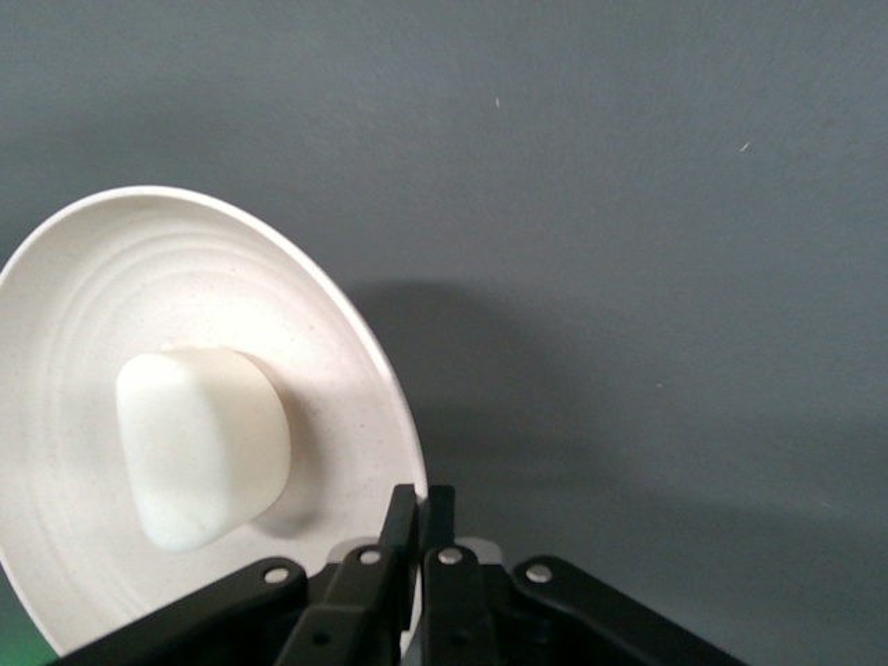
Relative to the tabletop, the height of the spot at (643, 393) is 0 cm.
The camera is 26 cm above the tabletop.
